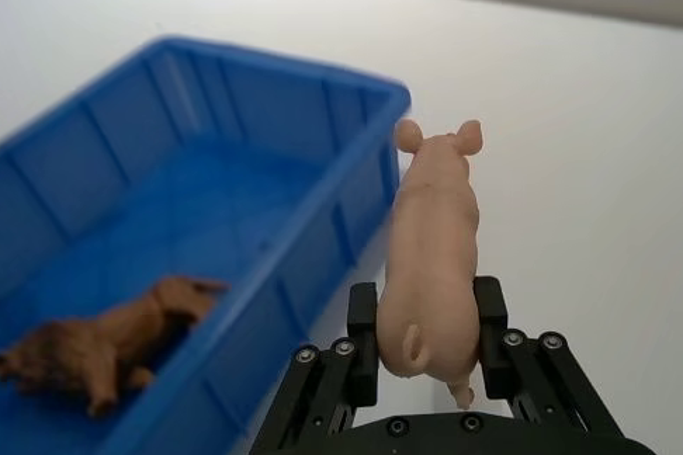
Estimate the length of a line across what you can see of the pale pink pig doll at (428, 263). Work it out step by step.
Physical size: about 2.6 cm
Edges: (386, 263), (475, 264)
Apparent size = sqrt((475 - 386)^2 + (264 - 263)^2) = 89 px
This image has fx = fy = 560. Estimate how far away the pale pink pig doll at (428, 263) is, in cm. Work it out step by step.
Distance from the camera = focal length * physical size / apparent size = 560 * 2.6 / 89 = 16.4 cm
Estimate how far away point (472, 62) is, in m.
0.43
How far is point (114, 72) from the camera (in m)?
0.32
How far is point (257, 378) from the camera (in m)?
0.23
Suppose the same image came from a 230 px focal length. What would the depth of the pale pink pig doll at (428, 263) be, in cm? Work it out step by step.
Distance from the camera = focal length * physical size / apparent size = 230 * 2.6 / 89 = 6.7 cm
